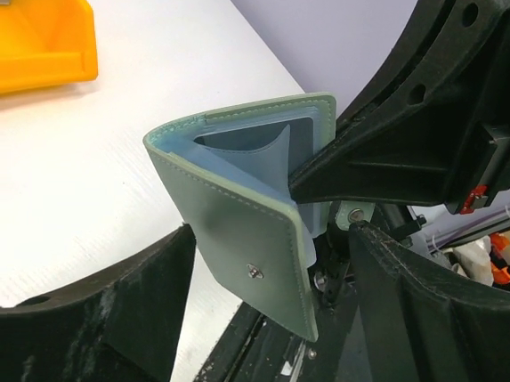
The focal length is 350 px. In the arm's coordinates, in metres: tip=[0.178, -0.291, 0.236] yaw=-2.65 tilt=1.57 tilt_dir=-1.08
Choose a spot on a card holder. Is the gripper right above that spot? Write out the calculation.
Card holder: at (224, 162)
Going straight down, the gripper lands at: (96, 340)
Error right in the image ~ -0.026 m (measured in the arm's xy plane; from this camera angle, the point appears right of the landing spot)
Error up in the image ~ 0.024 m
Image right, in the arm's axes = (cos(yaw), sin(yaw)) = (cos(-2.65), sin(-2.65)) = (-0.882, -0.472)
Image up, in the arm's axes = (-sin(yaw), cos(yaw)) = (0.472, -0.882)
Move = error right * image right + error up * image up = -0.026 * (-0.882, -0.472) + 0.024 * (0.472, -0.882) = (0.034, -0.009) m
New position = tip + move = (0.178, -0.291) + (0.034, -0.009) = (0.212, -0.300) m
Distance to move = sqrt(0.034**2 + (-0.009)**2) = 0.035 m
Lined up (within 0.02 m)? 0.035 >= 0.02, so no
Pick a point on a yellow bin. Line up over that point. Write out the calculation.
Yellow bin: at (40, 44)
Going straight down, the gripper lands at: (96, 340)
Error right in the image ~ -0.150 m
Error up in the image ~ 0.258 m
Image right, in the arm's axes = (cos(yaw), sin(yaw)) = (cos(-2.65), sin(-2.65)) = (-0.882, -0.472)
Image up, in the arm's axes = (-sin(yaw), cos(yaw)) = (0.472, -0.882)
Move = error right * image right + error up * image up = -0.150 * (-0.882, -0.472) + 0.258 * (0.472, -0.882) = (0.254, -0.157) m
New position = tip + move = (0.178, -0.291) + (0.254, -0.157) = (0.432, -0.448) m
Distance to move = sqrt(0.254**2 + (-0.157)**2) = 0.299 m
Lined up to begin with (within 0.02 m)? 0.299 >= 0.02, so no
